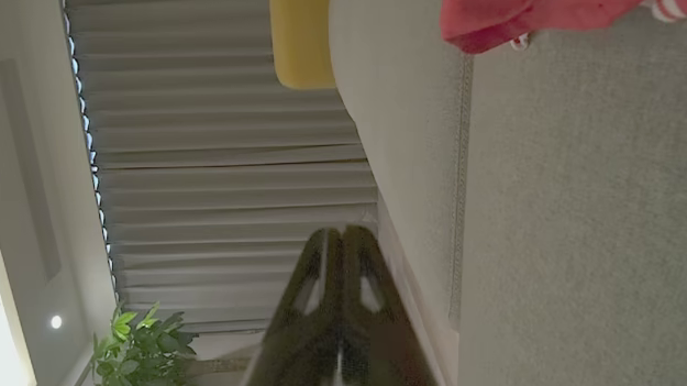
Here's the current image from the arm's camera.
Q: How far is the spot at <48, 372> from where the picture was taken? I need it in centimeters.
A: The camera is 363.6 centimeters from the spot at <48, 372>.
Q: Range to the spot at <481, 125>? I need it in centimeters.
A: The camera is 34.9 centimeters from the spot at <481, 125>.
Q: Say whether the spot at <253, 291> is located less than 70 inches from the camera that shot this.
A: No
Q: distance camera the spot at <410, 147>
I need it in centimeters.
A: 68.3 centimeters or so.
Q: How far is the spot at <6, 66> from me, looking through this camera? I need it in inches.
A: The camera is 127.2 inches from the spot at <6, 66>.
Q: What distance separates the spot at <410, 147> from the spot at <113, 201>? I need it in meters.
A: ~3.628 meters
